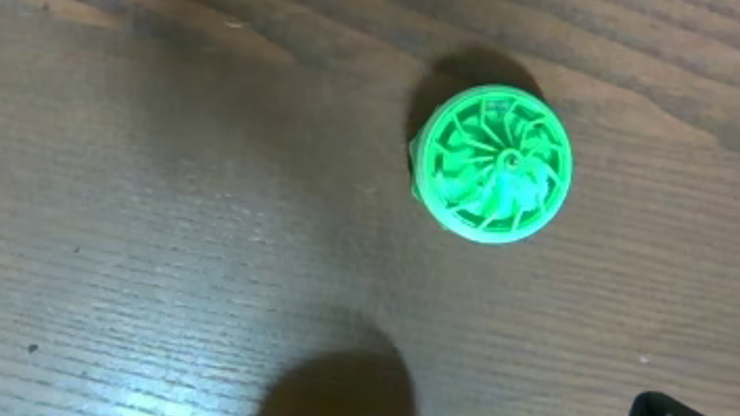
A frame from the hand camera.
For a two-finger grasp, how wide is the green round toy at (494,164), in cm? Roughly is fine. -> 5cm
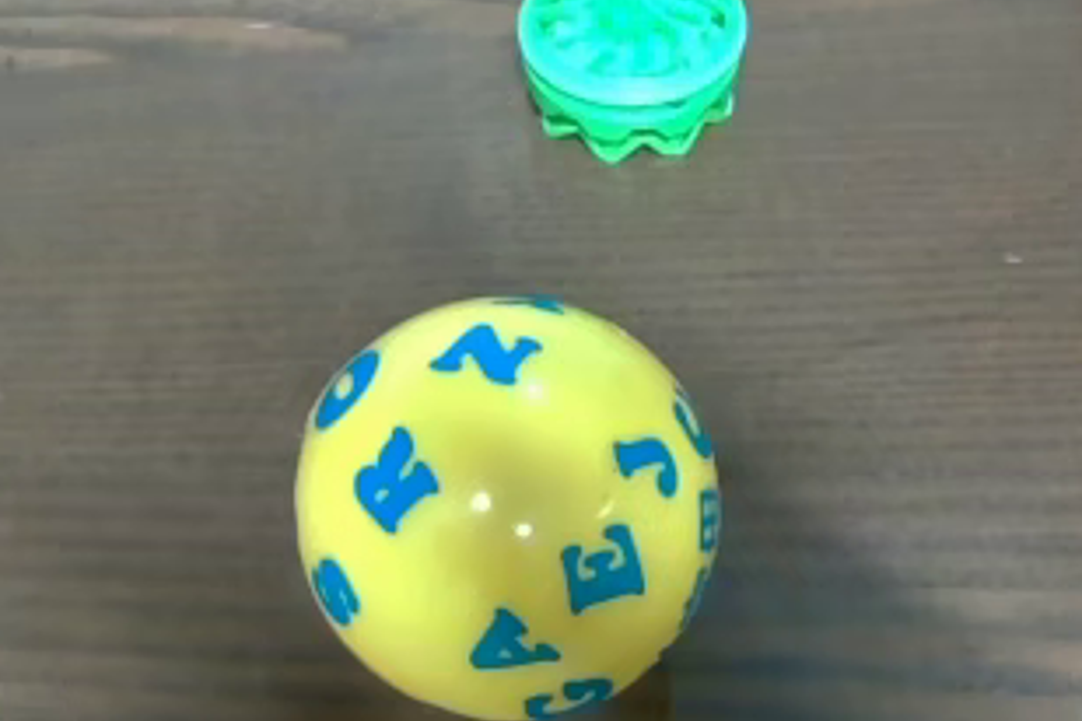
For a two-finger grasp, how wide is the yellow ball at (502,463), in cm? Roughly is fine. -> 6cm
